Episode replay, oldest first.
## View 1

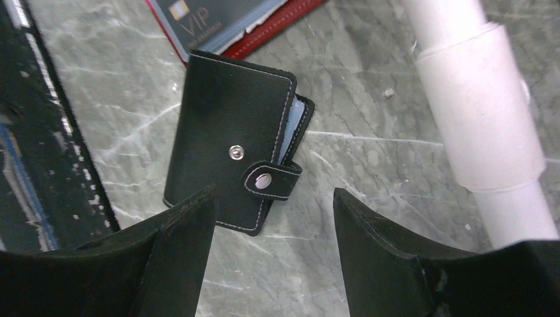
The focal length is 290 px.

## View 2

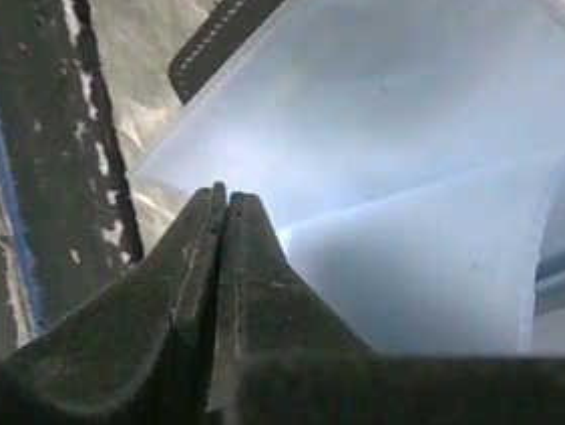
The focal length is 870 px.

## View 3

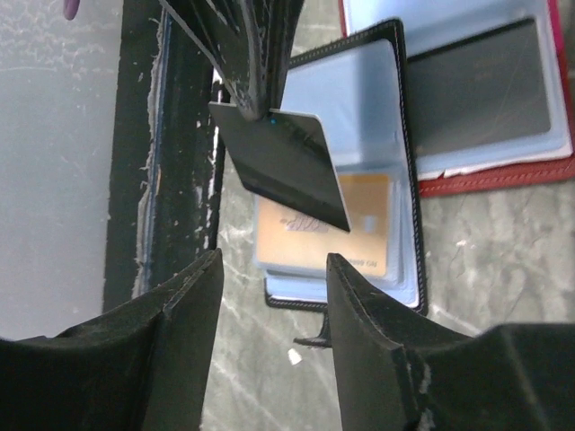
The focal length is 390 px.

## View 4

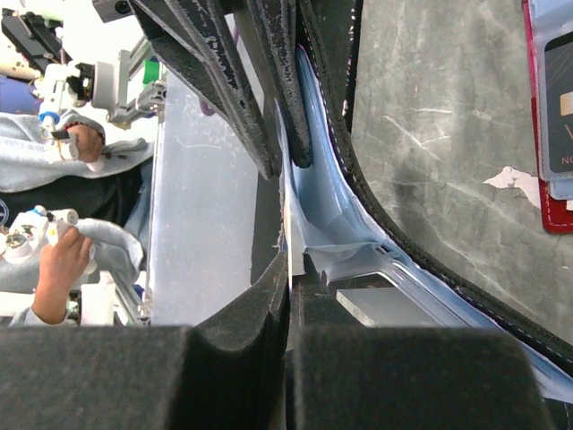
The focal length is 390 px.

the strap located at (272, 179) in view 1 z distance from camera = 16.1 centimeters
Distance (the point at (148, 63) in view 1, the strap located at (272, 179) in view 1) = 12.3 centimeters
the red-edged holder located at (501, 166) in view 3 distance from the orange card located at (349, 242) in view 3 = 8.4 centimeters
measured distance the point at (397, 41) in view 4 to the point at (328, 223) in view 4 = 16.9 centimeters
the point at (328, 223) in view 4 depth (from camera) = 11.3 centimeters
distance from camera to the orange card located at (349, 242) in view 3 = 21.4 centimeters
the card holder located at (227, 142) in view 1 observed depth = 17.3 centimeters
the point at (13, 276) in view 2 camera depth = 29.6 centimeters
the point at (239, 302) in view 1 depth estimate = 22.5 centimeters
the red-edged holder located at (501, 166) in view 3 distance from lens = 18.4 centimeters
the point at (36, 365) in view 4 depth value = 3.3 centimeters
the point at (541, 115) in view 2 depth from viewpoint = 13.1 centimeters
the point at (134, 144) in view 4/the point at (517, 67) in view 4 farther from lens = the point at (134, 144) in view 4
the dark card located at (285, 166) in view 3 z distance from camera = 15.9 centimeters
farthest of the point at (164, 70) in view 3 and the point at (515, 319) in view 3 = the point at (164, 70) in view 3
